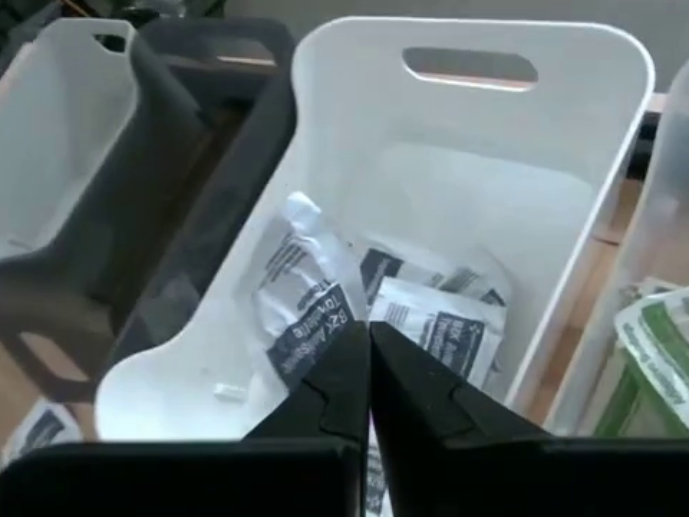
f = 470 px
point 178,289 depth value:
19.2 cm
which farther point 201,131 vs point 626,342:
point 201,131
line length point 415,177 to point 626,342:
12.4 cm
